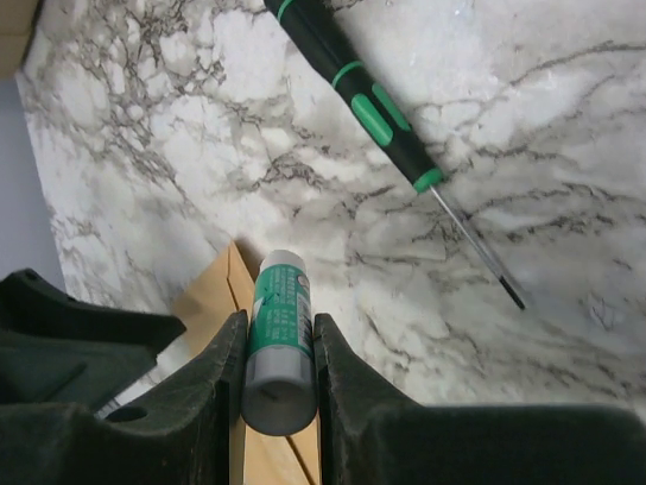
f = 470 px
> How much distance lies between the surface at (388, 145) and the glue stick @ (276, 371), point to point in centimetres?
9 centimeters.
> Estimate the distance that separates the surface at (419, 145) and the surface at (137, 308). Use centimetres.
34 centimeters.
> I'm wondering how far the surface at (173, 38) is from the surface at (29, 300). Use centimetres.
19 centimeters.
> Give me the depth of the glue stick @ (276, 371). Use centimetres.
11 centimeters.
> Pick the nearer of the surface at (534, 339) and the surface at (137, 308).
The surface at (534, 339).
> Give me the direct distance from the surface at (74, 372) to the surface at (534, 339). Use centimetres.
22 centimeters.
